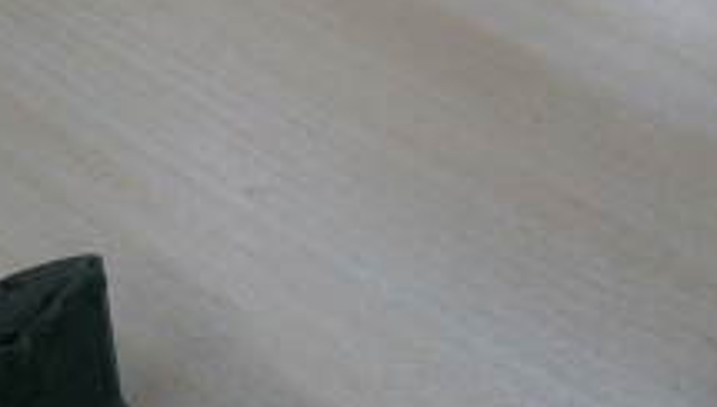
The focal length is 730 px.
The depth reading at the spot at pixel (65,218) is 11.4 centimetres.
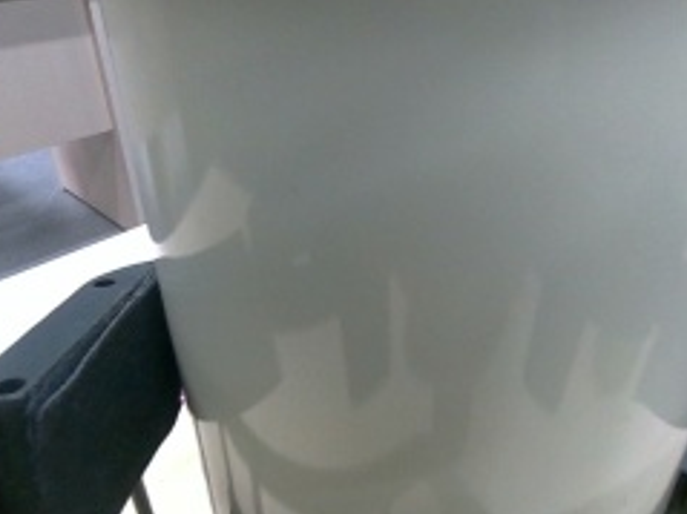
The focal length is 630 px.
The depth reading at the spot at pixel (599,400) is 5.9 centimetres.
